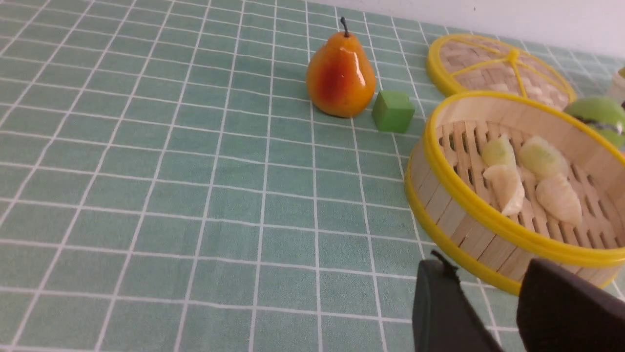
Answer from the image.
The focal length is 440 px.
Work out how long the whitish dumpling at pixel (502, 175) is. 5.1 cm
